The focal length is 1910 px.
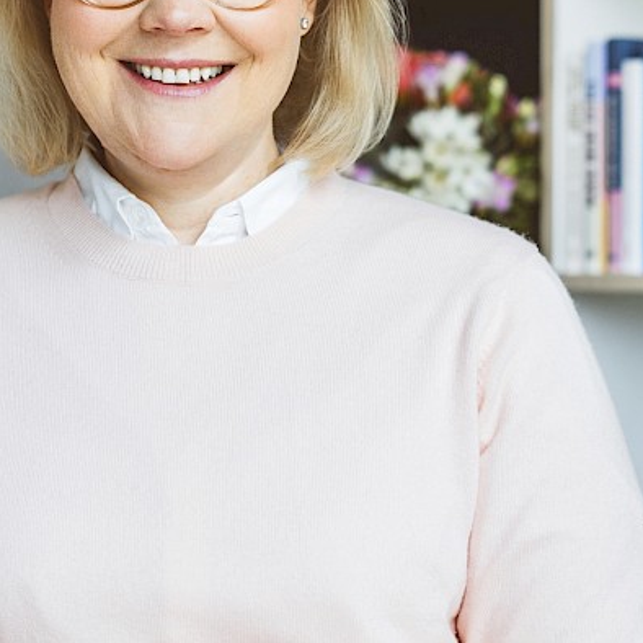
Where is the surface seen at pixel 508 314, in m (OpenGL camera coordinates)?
(0.16, 0.01, -1.58)

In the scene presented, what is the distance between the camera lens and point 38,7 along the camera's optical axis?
1.77m

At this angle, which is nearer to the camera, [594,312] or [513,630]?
[513,630]

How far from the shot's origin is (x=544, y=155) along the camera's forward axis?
242 centimetres

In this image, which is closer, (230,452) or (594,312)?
(230,452)

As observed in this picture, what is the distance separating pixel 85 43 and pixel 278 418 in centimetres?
36

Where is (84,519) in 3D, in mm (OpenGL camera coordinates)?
(-189, -158, -1540)

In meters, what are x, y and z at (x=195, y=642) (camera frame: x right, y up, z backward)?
(-0.10, -0.25, -1.52)

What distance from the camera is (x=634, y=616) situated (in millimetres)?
1501

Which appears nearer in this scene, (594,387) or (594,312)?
(594,387)

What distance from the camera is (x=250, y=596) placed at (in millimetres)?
1507

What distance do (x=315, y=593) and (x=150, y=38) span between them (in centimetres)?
48

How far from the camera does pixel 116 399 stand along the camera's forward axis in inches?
62.4

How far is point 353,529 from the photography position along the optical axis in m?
1.52

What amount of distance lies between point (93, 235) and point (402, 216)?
27 cm

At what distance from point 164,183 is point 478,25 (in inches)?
46.1

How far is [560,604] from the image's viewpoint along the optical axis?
1.49 m

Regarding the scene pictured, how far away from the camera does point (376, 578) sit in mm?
1513

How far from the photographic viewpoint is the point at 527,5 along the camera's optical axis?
270 centimetres

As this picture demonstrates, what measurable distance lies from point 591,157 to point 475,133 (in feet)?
0.53

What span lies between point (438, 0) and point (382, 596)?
143cm
